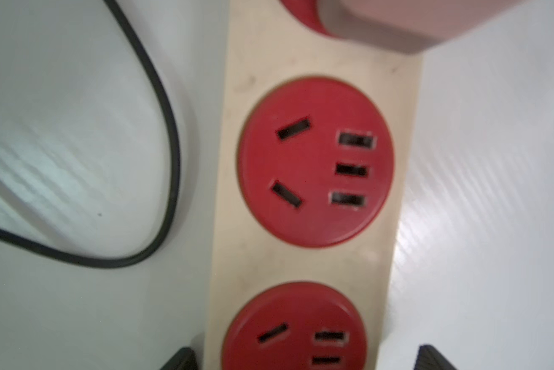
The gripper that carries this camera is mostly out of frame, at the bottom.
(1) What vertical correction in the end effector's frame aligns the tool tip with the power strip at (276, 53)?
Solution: It's 8.7 centimetres up in the gripper's frame.
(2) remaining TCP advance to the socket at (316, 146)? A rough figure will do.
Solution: Roughly 1 centimetre.
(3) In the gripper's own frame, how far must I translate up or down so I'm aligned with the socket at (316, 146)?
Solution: Move the gripper 6.7 centimetres up.
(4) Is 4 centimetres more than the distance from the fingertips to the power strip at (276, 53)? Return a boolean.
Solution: False
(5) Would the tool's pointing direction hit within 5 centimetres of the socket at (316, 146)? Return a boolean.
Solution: False
